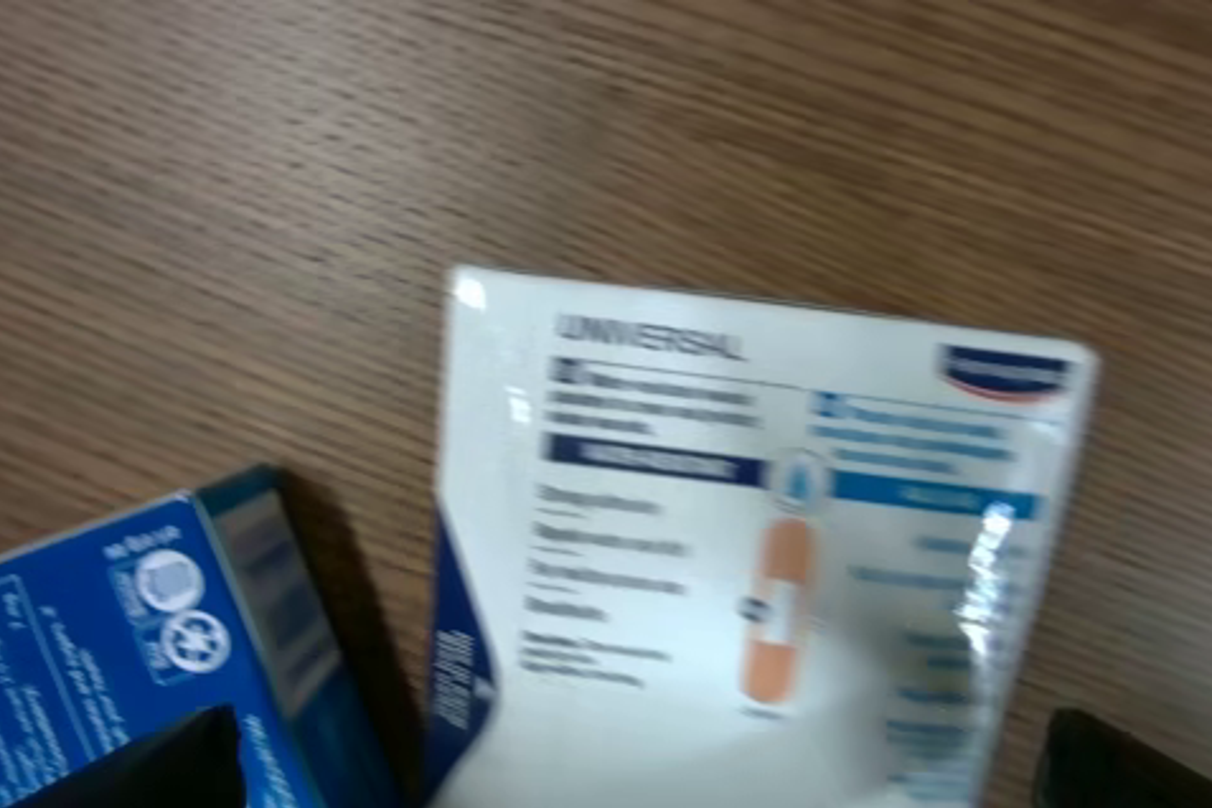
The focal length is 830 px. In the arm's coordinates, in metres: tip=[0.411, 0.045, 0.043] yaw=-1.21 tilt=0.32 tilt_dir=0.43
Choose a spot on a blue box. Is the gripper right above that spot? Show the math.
Blue box: pixel (19, 664)
Where the gripper would land: (646, 610)
Gap right in the image: about -0.091 m
Gap up in the image: about 0.000 m
Image right, in the arm's axes = (cos(yaw), sin(yaw)) = (cos(-1.21), sin(-1.21)) = (0.353, -0.936)
Image up, in the arm's axes = (-sin(yaw), cos(yaw)) = (0.936, 0.353)
Move = gap right * image right + gap up * image up = -0.091 * (0.353, -0.936) + 0.000 * (0.936, 0.353) = (-0.032, 0.085) m
New position = tip + move = (0.411, 0.045) + (-0.032, 0.085) = (0.379, 0.130) m
Length of the move = sqrt((-0.032)^2 + 0.085^2) = 0.091 m
Lined up (within 0.02 m)? 0.091 >= 0.02, so no
